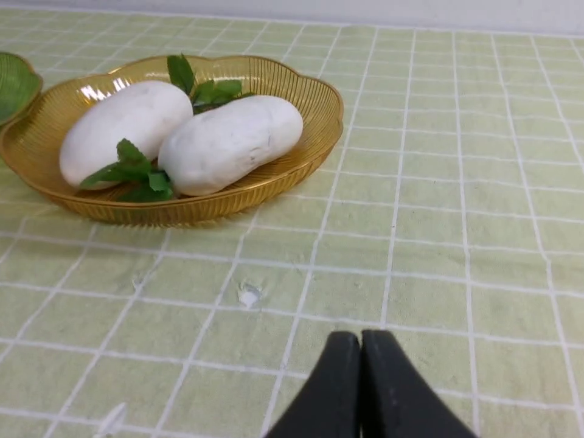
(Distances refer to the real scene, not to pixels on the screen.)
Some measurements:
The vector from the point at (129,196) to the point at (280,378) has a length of 18.2 cm.
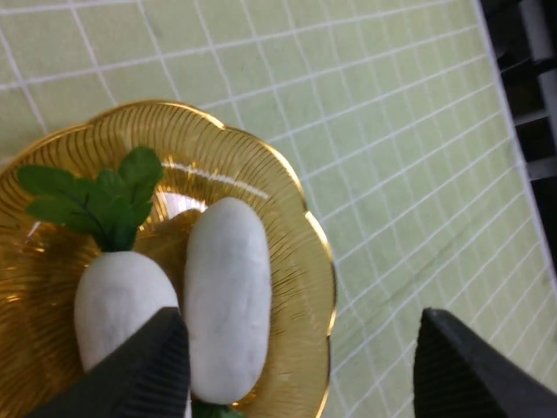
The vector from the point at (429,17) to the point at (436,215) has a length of 22.1 cm.
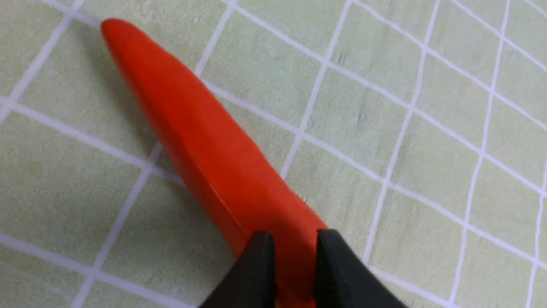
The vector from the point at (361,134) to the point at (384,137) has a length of 1.3 cm.
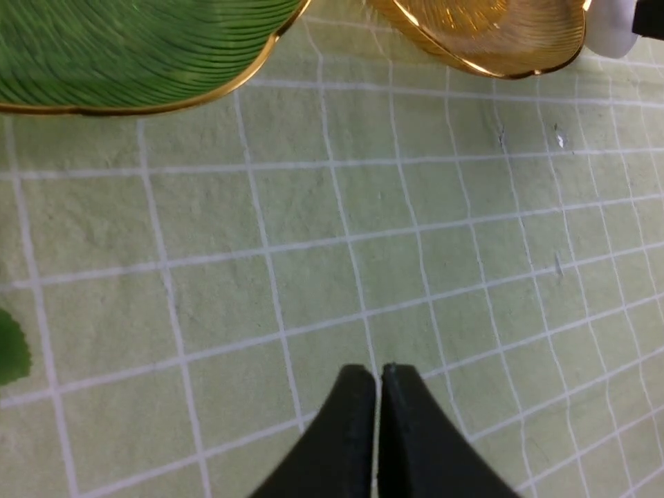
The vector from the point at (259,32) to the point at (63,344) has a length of 15.1 cm.
